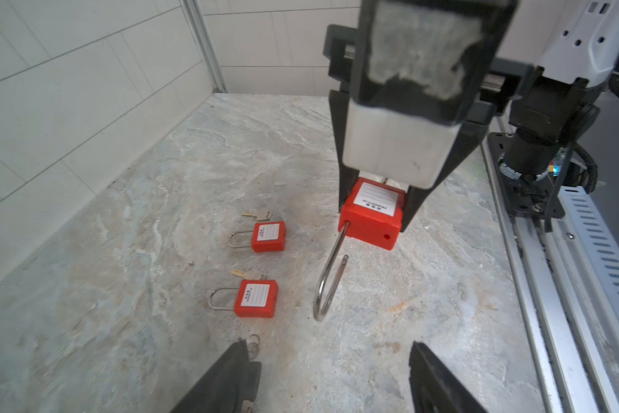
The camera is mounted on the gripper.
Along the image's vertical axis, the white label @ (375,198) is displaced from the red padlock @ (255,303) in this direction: up.
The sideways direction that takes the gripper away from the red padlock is right.
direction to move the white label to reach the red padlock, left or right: left
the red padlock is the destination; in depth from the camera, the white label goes farther
